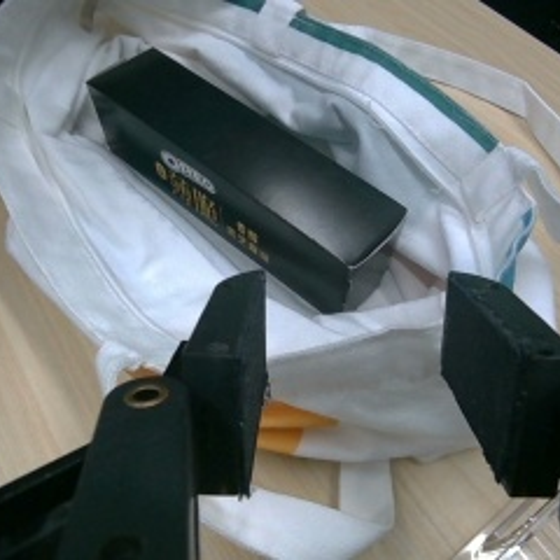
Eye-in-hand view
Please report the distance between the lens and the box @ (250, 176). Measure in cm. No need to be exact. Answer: 25 cm
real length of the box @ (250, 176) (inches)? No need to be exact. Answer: 7 in
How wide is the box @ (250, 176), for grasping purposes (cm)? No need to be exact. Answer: 7 cm
